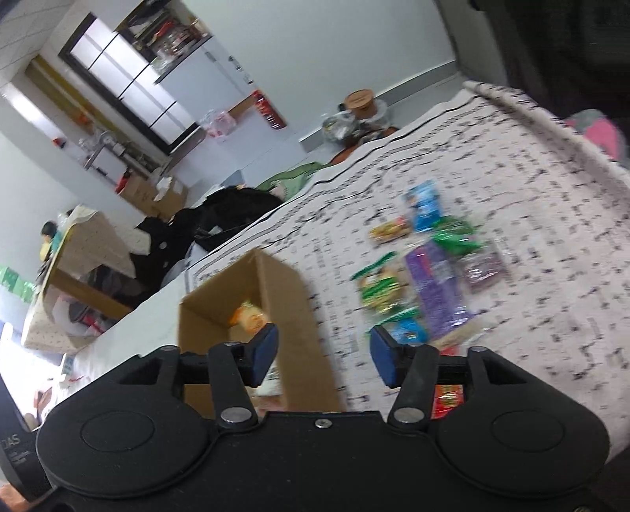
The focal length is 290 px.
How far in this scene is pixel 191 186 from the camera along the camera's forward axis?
197.5 centimetres

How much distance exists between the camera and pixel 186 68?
5.842ft

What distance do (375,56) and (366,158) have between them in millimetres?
995

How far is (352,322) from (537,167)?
0.955 feet

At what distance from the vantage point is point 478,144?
33.2cm

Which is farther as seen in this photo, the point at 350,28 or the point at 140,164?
the point at 140,164

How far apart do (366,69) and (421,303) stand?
1.236 m

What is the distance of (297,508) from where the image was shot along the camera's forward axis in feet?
0.108

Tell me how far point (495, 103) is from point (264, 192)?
3.314 ft

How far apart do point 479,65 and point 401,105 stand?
43.4 cm

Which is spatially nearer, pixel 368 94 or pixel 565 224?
pixel 565 224

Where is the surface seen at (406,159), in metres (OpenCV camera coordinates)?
(0.115, -0.139, 0.383)

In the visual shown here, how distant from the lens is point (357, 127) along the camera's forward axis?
1160 mm

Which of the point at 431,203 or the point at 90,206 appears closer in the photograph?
the point at 431,203

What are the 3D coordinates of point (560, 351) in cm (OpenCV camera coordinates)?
(20.8, 8.1, 18.6)

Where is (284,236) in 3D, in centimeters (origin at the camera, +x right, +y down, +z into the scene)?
(-6.2, -3.5, 45.7)

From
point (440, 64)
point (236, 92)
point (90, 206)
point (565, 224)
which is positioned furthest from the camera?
point (236, 92)

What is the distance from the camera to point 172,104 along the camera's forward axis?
2370 millimetres

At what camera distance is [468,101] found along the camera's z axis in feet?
1.229

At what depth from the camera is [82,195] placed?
1.205m

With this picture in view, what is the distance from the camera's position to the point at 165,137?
2.644 metres

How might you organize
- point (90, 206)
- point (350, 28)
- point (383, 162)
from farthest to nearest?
point (90, 206)
point (350, 28)
point (383, 162)

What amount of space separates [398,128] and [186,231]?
1.134 meters
